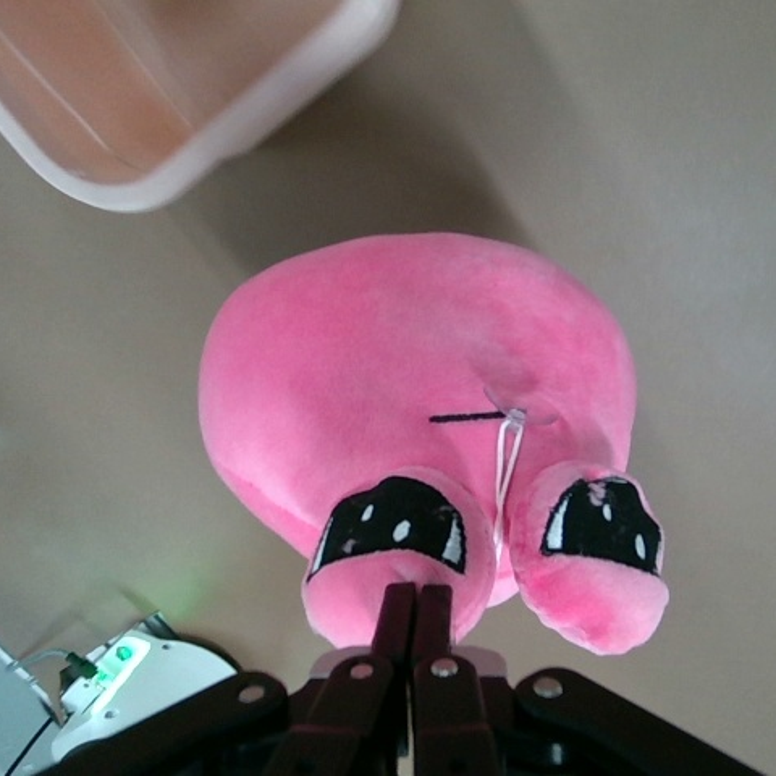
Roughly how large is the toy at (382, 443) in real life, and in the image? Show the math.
Actual span ≈ 15.4 cm
Edge pixels: (206, 443), (628, 443)
Span in the image = 628 − 206 = 422 px
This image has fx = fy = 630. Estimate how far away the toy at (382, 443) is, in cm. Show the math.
Distance = focal length × actual span / span in the image = 630 × 15.4 / 422 = 23.0 cm
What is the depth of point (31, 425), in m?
0.569
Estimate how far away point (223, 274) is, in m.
0.493
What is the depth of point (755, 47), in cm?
39.3
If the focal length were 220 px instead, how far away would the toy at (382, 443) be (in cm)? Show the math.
Distance = focal length × actual span / span in the image = 220 × 15.4 / 422 = 8.0 cm
